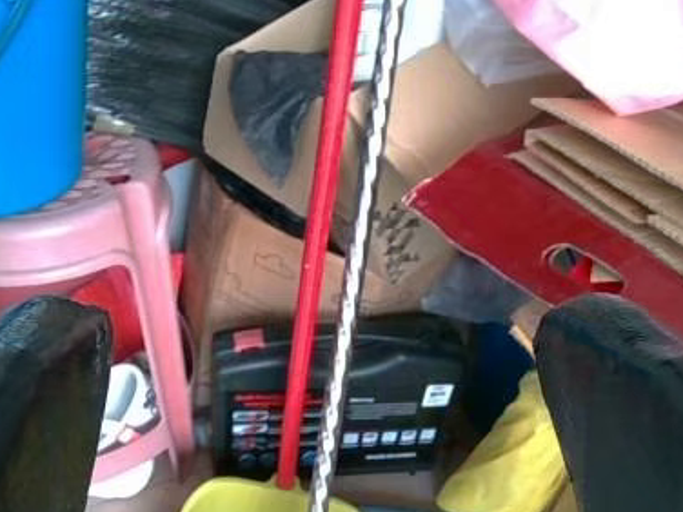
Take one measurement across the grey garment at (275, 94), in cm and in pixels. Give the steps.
Real span ≈ 12.7 cm
Opposite edges: (263, 168), (282, 53)
Span in the image = √((282 - 263)² + (168 - 53)²) = 117 px
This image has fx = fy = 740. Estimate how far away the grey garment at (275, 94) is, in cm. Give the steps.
Depth = focal length · real span / span in the image = 740 · 12.7 / 117 = 80.3 cm
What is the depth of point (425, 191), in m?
0.555
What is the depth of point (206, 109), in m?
0.904
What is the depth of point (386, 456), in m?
0.953
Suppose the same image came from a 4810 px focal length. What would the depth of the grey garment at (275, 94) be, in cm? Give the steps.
Depth = focal length · real span / span in the image = 4810 · 12.7 / 117 = 522.1 cm
